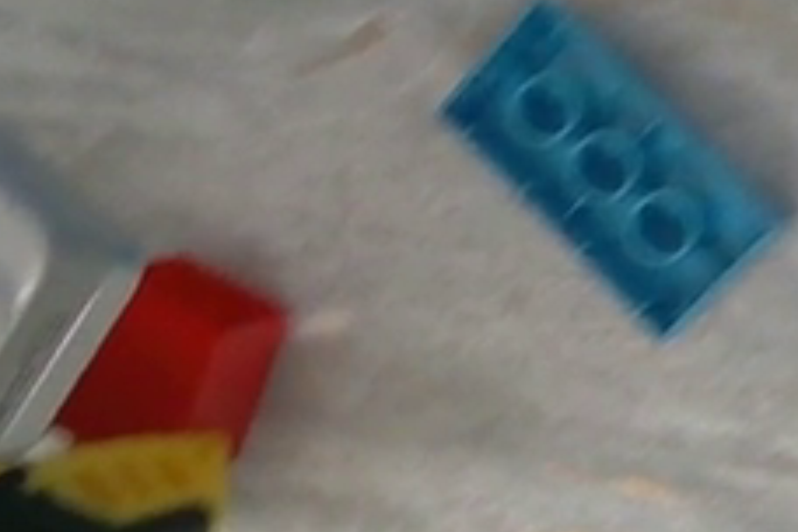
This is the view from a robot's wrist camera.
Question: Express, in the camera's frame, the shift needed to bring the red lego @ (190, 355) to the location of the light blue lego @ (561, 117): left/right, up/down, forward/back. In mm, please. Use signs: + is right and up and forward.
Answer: +75, +48, -23

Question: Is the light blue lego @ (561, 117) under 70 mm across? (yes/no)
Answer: yes

